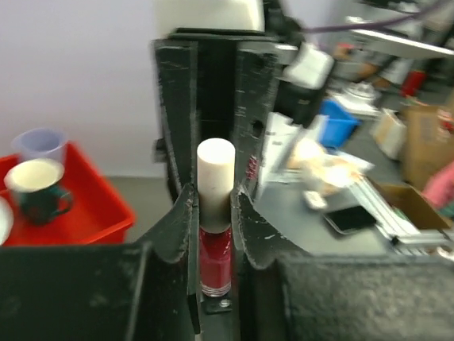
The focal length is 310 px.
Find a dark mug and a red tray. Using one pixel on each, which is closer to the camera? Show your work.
Dark mug: pixel (33, 181), depth ≈ 55.3 cm
Red tray: pixel (98, 218), depth ≈ 64.9 cm
Comparison: 55.3 < 64.9
Closer: dark mug
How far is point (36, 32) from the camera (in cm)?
59.4
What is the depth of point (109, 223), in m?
0.630
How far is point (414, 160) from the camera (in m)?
2.465
